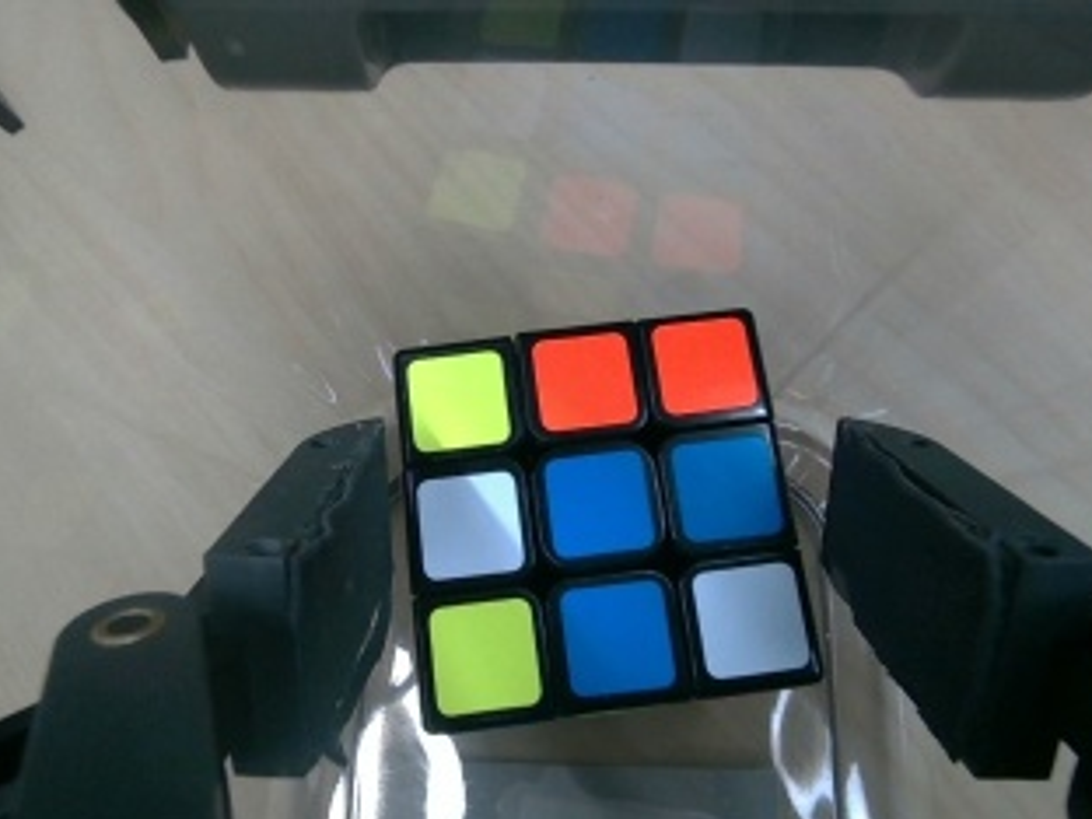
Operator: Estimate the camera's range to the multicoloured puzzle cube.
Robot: It's 10.8 cm away.
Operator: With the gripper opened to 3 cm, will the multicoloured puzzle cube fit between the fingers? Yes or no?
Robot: No
